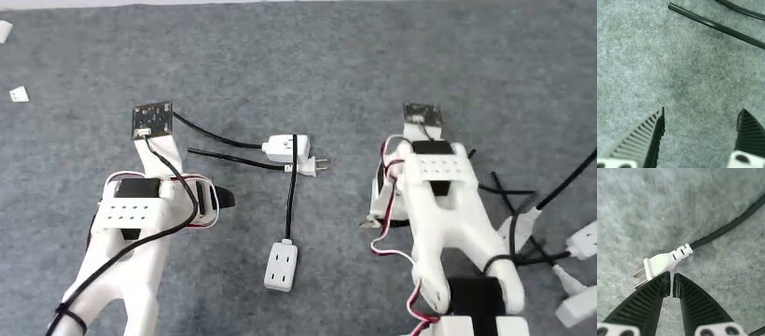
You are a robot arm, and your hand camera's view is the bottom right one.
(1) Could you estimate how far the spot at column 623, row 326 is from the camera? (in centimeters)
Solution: 7.6 cm
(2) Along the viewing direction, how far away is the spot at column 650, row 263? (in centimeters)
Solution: 13.0 cm
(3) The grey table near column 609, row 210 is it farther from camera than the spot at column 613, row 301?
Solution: no
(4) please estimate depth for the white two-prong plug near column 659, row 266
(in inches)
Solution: 4.9 in
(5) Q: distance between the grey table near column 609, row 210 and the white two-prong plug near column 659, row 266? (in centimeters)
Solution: 5.6 cm
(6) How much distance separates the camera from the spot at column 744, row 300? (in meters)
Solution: 0.148 m
